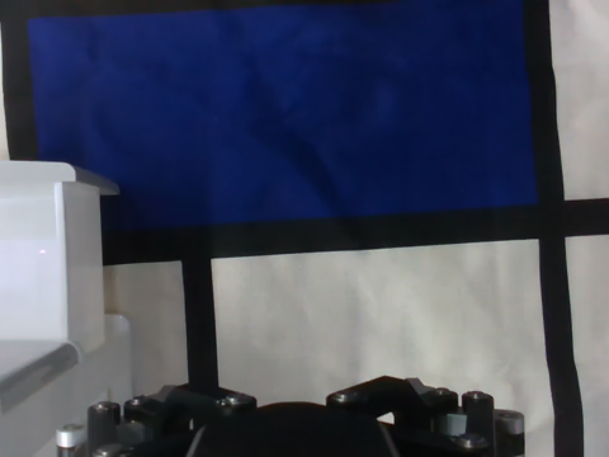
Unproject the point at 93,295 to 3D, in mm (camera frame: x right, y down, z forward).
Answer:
(-141, 45, 385)

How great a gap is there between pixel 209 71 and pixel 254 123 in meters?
0.050

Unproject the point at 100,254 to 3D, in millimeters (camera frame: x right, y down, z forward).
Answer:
(-145, 18, 408)

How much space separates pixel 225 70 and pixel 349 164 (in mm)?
115

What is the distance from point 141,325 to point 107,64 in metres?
0.194

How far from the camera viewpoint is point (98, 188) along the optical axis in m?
0.386

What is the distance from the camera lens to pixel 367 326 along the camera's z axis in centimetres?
42.7

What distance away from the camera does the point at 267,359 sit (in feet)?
1.395

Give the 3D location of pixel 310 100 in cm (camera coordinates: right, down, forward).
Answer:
(0.4, -9.5, 42.5)

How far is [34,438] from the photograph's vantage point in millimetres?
261

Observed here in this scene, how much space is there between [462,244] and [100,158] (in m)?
0.275

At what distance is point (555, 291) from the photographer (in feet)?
1.409

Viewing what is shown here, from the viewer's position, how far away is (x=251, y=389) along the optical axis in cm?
42.3

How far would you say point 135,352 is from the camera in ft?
1.383

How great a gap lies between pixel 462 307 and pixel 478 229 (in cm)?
6.0

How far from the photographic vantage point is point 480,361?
0.428 meters

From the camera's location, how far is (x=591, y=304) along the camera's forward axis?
43.0 cm

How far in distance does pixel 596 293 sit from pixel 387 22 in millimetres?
255
